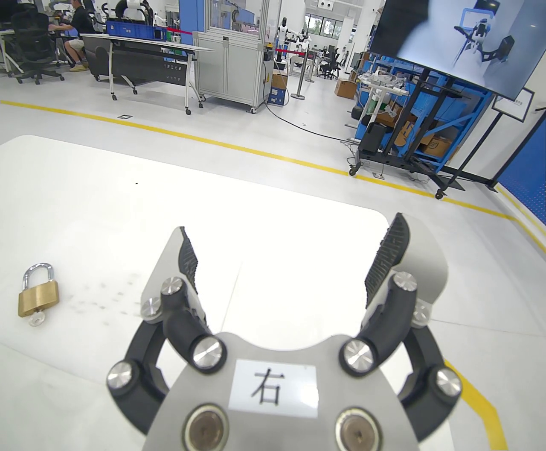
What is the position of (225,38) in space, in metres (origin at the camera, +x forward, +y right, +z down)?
(2.587, -0.730, -2.351)

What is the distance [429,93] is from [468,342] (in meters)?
2.070

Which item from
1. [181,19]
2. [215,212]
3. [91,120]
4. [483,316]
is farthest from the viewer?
[181,19]

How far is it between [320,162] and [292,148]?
1.276 feet

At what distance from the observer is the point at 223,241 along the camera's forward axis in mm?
358

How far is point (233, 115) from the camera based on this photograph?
2927 millimetres

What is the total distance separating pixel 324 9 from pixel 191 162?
7.025 metres

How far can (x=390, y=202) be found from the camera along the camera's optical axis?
75.91 inches

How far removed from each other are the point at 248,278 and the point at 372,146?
8.027 feet

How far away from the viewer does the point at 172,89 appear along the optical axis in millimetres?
3333

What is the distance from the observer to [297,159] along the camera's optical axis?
230.3cm

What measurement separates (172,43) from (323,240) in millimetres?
3107

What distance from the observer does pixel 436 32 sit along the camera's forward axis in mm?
1471

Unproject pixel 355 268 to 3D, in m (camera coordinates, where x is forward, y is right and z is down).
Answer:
(0.371, 0.141, 0.098)

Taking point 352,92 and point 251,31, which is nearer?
point 251,31

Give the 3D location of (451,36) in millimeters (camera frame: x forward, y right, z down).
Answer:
(1458, 1352, -1408)

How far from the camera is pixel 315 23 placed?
19.283 feet

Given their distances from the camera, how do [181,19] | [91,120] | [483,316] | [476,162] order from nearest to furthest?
1. [483,316]
2. [91,120]
3. [476,162]
4. [181,19]

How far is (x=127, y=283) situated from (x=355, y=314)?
0.340 meters

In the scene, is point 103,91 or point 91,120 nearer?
point 91,120

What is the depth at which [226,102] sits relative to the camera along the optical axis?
130.13 inches

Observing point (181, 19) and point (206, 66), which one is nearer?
point (206, 66)

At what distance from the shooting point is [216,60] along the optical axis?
2756mm
